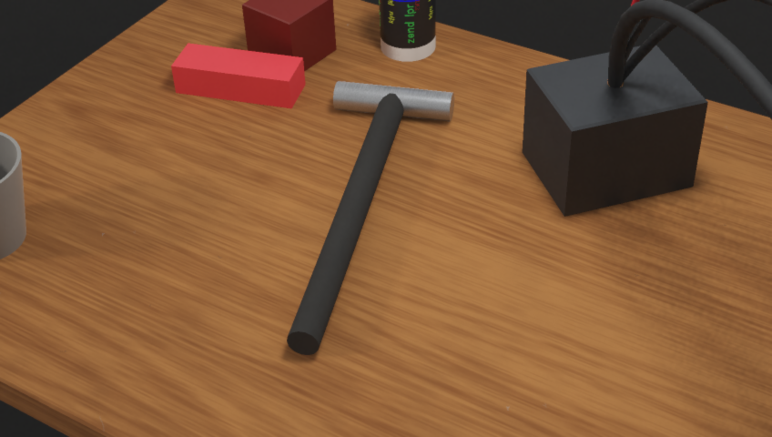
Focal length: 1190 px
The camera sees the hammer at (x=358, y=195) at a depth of 0.984 metres.
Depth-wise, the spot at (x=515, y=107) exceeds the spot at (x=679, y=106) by 0.162 metres.
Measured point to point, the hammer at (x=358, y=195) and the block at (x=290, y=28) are 0.226 metres apart.
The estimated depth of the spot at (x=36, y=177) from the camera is 1.058 metres.
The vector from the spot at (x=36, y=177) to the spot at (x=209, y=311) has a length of 0.247 metres.
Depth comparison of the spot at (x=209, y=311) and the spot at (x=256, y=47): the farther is the spot at (x=256, y=47).
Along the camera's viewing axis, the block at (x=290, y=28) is 1.127 metres out.
